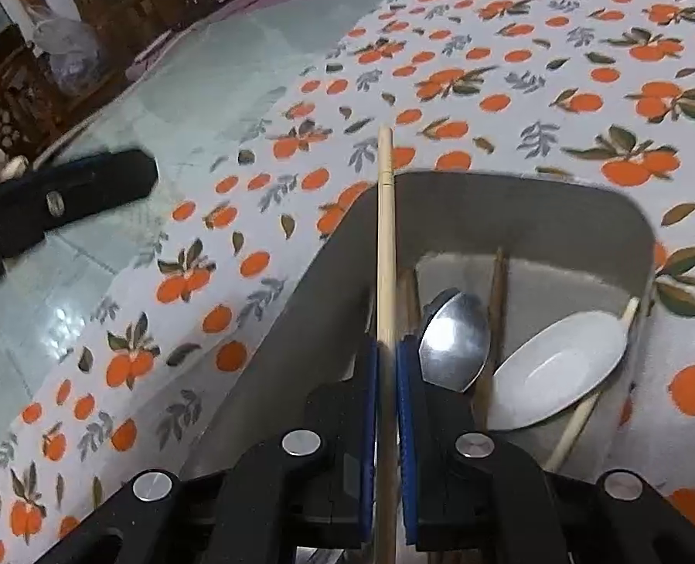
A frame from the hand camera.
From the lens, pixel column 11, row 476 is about 26.1 centimetres away.
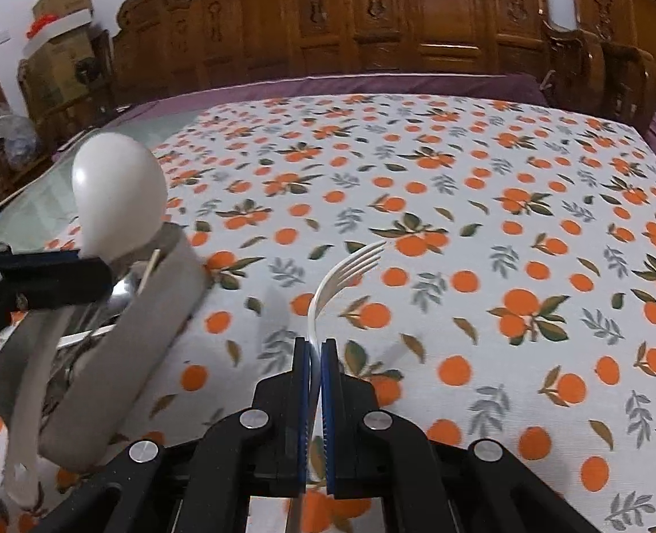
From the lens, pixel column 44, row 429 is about 13.8 centimetres away.
